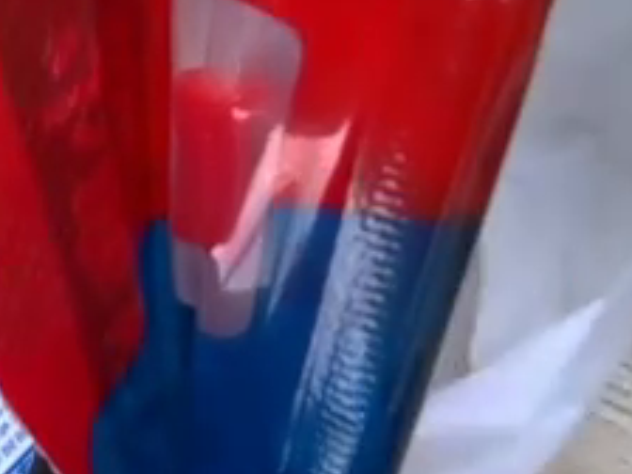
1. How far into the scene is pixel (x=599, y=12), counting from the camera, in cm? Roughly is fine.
20 centimeters
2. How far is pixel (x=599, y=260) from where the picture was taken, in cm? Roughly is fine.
19 centimeters
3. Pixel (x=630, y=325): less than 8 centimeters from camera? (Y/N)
N
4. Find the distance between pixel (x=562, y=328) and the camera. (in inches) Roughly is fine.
7 inches
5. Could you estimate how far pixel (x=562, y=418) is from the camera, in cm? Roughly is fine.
19 centimeters
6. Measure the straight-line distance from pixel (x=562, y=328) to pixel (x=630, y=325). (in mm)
11 millimeters
